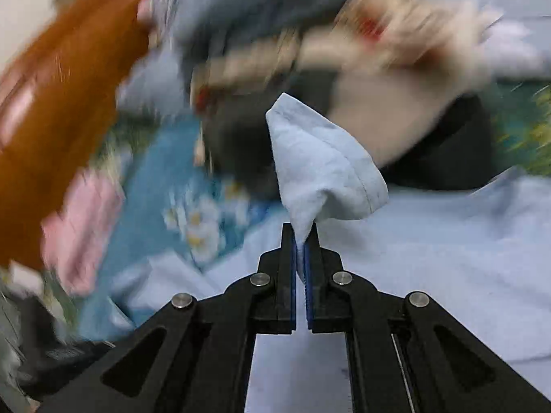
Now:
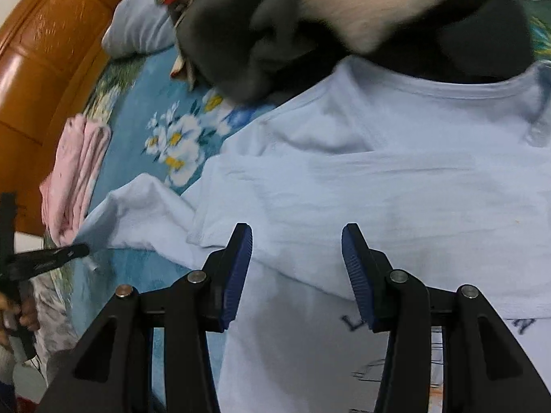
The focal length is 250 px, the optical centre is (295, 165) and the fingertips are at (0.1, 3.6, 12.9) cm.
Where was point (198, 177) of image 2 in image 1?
[220, 259]
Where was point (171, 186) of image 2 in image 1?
[194, 262]
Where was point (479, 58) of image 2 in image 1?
[454, 172]
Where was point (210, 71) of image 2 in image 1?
[233, 167]
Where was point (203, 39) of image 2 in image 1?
[232, 143]
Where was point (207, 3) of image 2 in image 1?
[238, 119]
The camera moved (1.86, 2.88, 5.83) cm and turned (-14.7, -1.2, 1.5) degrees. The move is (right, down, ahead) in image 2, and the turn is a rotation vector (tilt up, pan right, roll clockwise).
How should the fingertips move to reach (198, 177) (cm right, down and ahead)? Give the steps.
Match in image 1: (220, 259)
Lens distortion: small
Corrected for the turn = (220, 259) rotated by (14.7, 1.2, -1.5) degrees = (231, 192)
Disparity in x = 231 − 198 = 33 px
Pixels from centre = 231 − 295 = -64 px
Depth = (focal length × move right − pixels from centre × move ahead) / disparity = (250 × 1.86 − (-64) × 5.83) / 33 = (465 − (-373.12)) / 33 = 838.12 / 33 = 25.4 cm
Right of the camera ≈ -10.4 cm
Down from the camera ≈ 1.3 cm
Offset = (right, down, depth) − fingertips = (-10.4, 1.3, 25.4) − (0.1, 3.6, 12.9) = (-10.5, -2.3, 12.5) cm
Would closing now pinch that exact spot? no
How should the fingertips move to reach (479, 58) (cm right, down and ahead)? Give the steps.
Match in image 1: (454, 172)
Lens distortion: too large to triangulate
Estimated depth ≈ 13.2 cm
Right of the camera ≈ 13.3 cm
Down from the camera ≈ -7.8 cm
Offset = (right, down, depth) − fingertips = (13.3, -7.8, 13.2) − (0.1, 3.6, 12.9) = (13.2, -11.4, 0.3) cm
Would closing now pinch that exact spot? no
